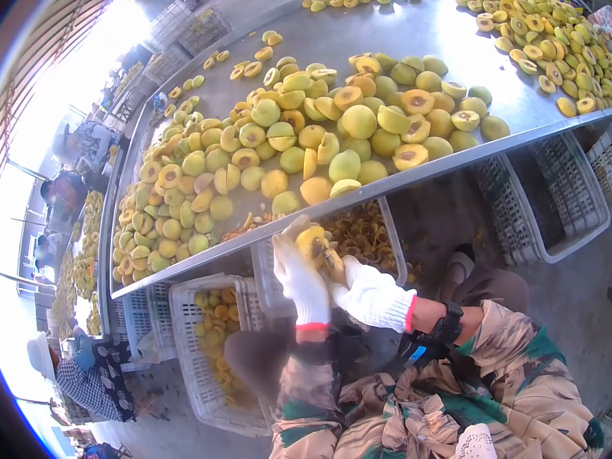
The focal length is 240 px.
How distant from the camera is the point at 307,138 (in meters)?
0.43

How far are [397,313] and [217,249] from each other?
0.33 m

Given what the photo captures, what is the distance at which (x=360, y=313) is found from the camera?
0.26m

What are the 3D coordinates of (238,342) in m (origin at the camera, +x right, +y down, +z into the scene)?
(-0.156, 0.251, 0.469)

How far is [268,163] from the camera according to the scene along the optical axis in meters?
0.51

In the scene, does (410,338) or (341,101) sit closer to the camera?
(410,338)

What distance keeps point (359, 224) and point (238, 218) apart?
33.3 cm

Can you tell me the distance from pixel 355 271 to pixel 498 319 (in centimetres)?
19.5

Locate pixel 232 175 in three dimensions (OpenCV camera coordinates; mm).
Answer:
(-158, -114, 474)

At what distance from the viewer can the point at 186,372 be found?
2.071 feet

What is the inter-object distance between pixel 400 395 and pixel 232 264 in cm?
79.7

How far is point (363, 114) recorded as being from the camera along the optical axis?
1.187 ft

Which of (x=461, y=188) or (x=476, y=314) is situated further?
(x=461, y=188)

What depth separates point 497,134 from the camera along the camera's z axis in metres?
0.29

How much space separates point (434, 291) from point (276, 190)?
554 millimetres

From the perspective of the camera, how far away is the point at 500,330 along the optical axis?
0.19m

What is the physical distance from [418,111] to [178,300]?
0.90 metres

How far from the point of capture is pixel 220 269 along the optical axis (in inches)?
36.60

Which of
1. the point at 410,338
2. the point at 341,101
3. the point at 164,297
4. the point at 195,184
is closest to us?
the point at 410,338

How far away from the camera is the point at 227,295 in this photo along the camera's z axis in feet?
2.54

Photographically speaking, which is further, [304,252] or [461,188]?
[461,188]

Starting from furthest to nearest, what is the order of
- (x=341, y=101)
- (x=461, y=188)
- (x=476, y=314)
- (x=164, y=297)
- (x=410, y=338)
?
(x=164, y=297), (x=461, y=188), (x=341, y=101), (x=410, y=338), (x=476, y=314)

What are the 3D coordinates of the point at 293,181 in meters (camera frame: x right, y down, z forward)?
(-0.025, -0.095, 0.461)
